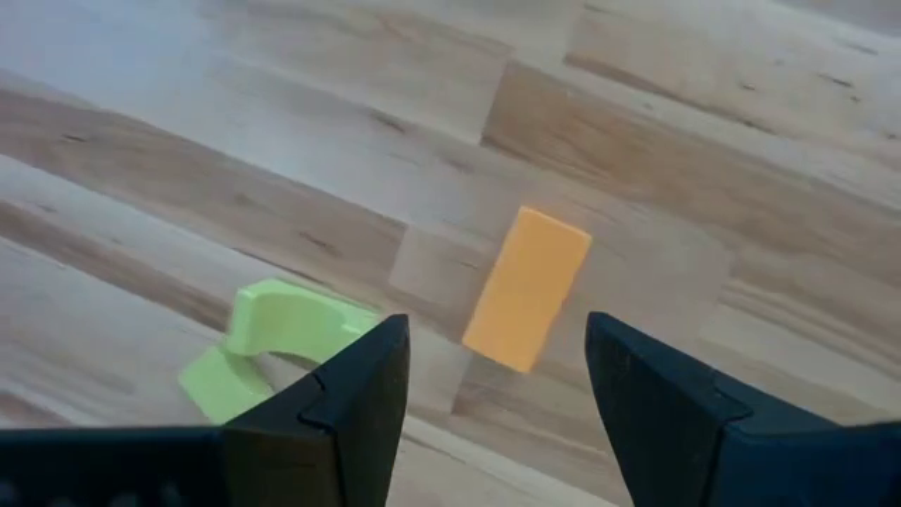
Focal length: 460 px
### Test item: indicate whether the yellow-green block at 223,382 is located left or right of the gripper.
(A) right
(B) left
B

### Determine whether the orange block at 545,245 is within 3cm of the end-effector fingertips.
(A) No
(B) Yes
A

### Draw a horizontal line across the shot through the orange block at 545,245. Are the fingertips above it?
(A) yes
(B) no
B

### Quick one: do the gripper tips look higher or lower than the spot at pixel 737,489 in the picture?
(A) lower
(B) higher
B

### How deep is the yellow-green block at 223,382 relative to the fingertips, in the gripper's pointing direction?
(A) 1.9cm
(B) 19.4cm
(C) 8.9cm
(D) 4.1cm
C

